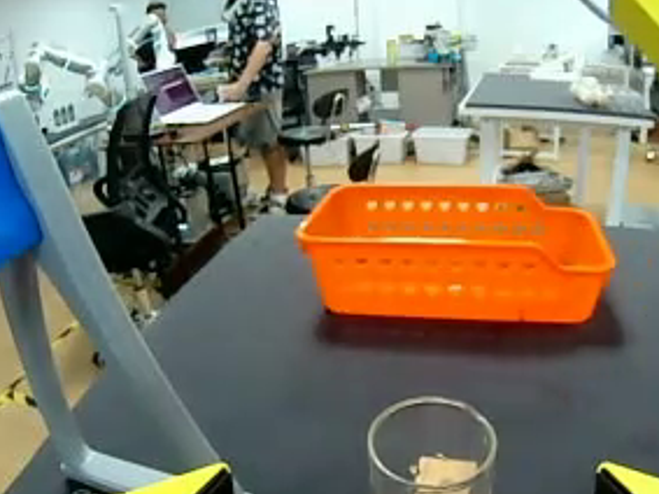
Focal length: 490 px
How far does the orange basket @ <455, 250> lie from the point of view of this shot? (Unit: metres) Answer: Estimated at 0.410 metres.
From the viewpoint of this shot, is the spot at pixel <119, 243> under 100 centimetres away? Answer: No
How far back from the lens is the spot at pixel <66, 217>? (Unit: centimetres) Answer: Estimated at 21.1 centimetres.
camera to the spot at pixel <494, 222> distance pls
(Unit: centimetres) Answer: It's about 53.2 centimetres away.
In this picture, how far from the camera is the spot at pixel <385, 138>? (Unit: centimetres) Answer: Roughly 353.2 centimetres.
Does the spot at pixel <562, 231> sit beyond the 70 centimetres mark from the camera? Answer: No
